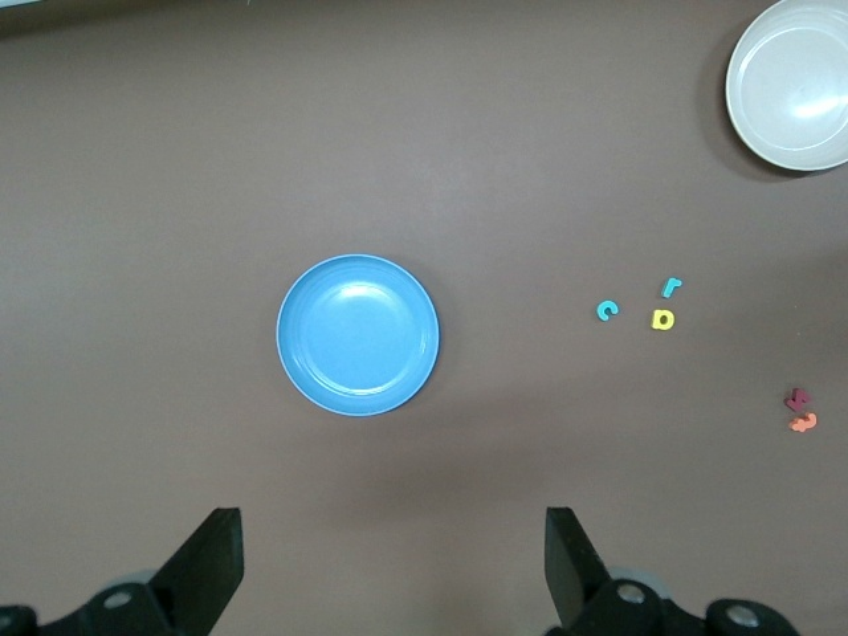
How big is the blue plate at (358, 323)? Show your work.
Physical size ≈ 19.8 cm
Opposite edges: (357, 255), (357, 415)
Size in the image = 415 − 255 = 160 px
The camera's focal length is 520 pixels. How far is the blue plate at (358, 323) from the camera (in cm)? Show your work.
Distance = focal length × physical size ÷ size in the image = 520 × 19.8 ÷ 160 = 64.3 cm
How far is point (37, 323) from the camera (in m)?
0.661
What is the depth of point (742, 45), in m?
0.583
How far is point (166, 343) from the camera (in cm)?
65.9
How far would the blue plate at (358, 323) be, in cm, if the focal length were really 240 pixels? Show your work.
Distance = focal length × physical size ÷ size in the image = 240 × 19.8 ÷ 160 = 29.7 cm
